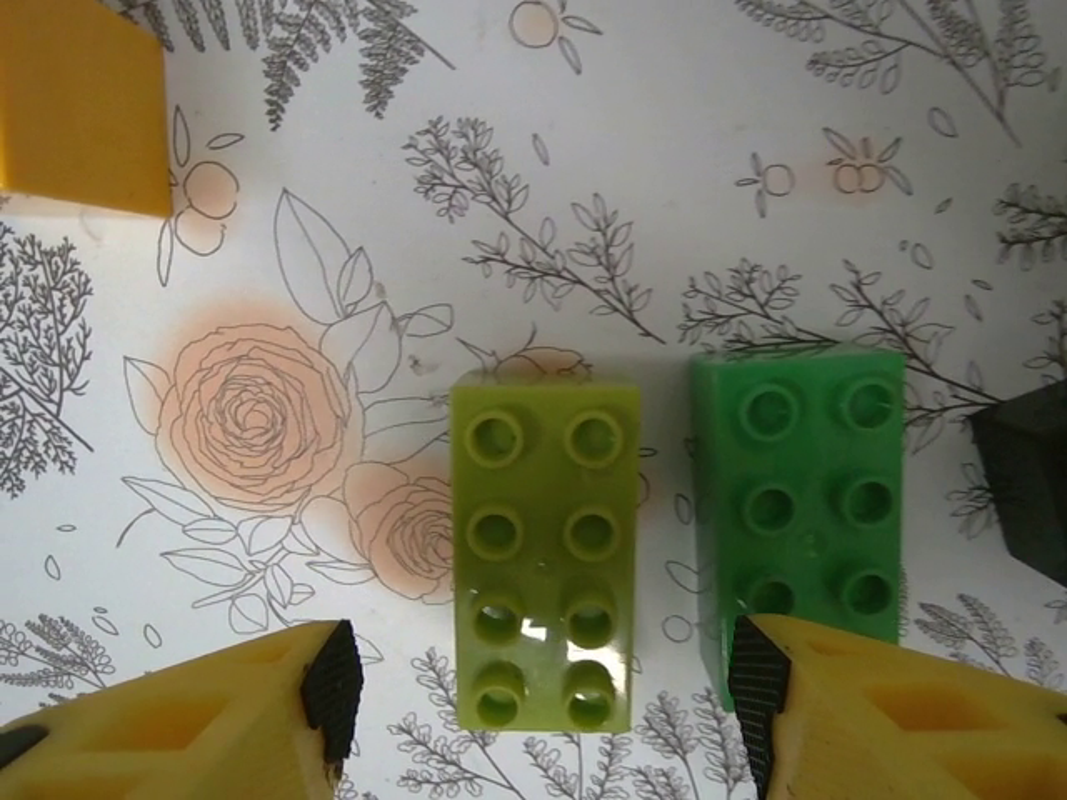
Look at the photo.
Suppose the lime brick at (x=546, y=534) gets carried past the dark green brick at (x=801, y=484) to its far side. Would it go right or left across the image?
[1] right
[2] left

1

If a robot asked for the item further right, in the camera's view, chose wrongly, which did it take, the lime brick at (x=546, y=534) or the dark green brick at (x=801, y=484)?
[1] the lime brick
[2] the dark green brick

1

